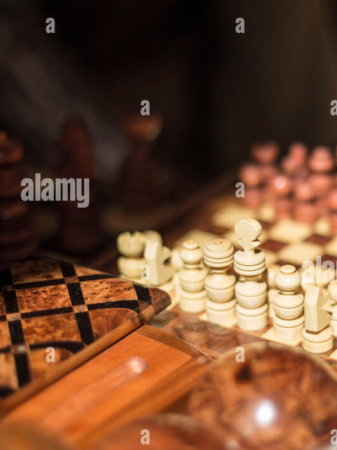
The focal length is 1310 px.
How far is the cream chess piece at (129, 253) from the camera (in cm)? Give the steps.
Endpoints: (130, 232), (131, 279)
True span ≈ 2.4 cm
Span in the image = √((131 − 130)² + (279 − 232)²) = 47 px
Depth = focal length × true span / span in the image = 1310 × 2.4 / 47 = 66.9 cm
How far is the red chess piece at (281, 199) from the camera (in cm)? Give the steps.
Endpoints: (281, 174), (281, 219)
True span ≈ 2.7 cm
Span in the image = 219 − 174 = 45 px
Depth = focal length × true span / span in the image = 1310 × 2.7 / 45 = 78.6 cm
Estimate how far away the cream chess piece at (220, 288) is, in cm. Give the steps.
Endpoints: (219, 238), (222, 325)
True span ≈ 4.3 cm
Span in the image = √((222 − 219)² + (325 − 238)²) = 87 px
Depth = focal length × true span / span in the image = 1310 × 4.3 / 87 = 64.7 cm
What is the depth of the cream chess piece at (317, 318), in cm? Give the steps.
Endpoints: (317, 285), (317, 353)
True span ≈ 3.2 cm
Span in the image = 353 − 285 = 68 px
Depth = focal length × true span / span in the image = 1310 × 3.2 / 68 = 61.6 cm
